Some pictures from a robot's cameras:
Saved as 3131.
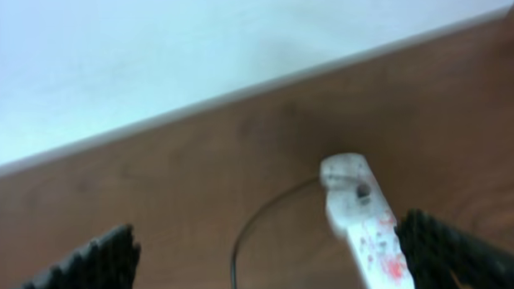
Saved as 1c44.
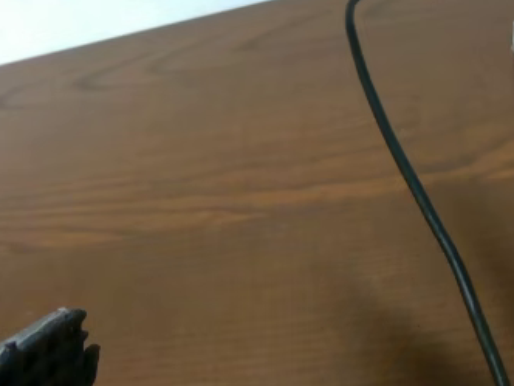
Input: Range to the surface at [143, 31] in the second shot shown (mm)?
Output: Approx. 635 mm.
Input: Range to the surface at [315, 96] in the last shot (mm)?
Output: Approx. 419 mm.
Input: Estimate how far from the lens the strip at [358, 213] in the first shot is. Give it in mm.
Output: Approx. 332 mm.
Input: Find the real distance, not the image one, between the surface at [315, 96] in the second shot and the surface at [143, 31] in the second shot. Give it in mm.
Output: Approx. 311 mm.
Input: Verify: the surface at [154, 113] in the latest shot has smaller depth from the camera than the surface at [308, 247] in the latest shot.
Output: No.
